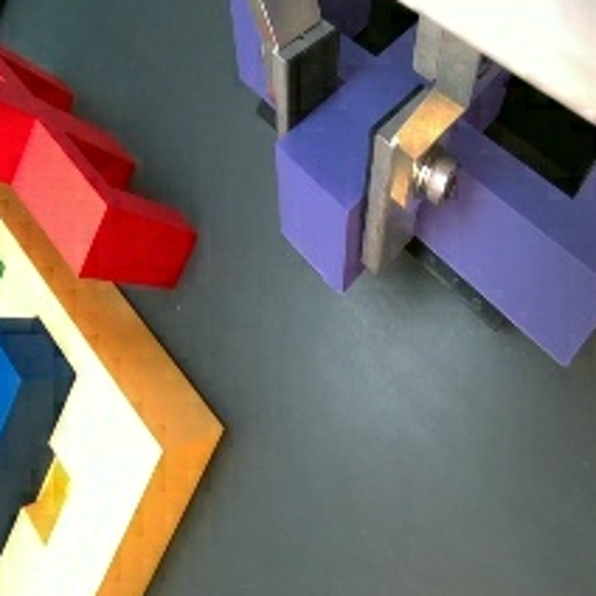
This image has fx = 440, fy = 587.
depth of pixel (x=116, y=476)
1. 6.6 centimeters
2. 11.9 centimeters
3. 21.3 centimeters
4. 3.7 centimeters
3.

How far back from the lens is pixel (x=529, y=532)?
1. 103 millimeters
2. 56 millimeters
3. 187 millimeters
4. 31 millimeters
3.

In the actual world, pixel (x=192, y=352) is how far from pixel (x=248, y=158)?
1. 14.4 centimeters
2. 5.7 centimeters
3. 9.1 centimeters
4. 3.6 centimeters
3.

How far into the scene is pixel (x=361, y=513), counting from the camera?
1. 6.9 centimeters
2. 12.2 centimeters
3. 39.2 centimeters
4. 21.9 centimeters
4.

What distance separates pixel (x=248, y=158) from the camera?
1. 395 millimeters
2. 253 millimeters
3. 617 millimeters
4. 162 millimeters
2.

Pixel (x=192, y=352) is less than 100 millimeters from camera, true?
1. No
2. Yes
1.

